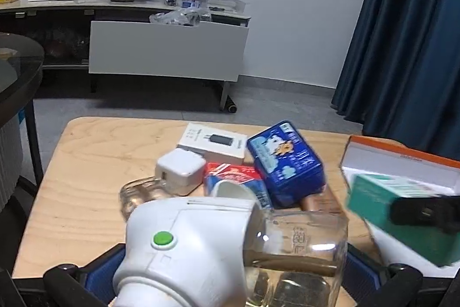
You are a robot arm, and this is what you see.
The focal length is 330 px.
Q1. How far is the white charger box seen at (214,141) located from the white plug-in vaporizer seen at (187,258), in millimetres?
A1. about 278 mm

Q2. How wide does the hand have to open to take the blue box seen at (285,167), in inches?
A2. about 2.4 in

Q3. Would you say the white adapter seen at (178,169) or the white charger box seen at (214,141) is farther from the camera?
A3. the white charger box

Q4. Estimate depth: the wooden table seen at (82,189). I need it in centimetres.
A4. about 30.7 cm

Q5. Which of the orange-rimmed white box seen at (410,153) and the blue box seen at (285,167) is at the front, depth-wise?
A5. the blue box

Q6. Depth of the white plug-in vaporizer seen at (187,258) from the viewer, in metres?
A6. about 0.112 m

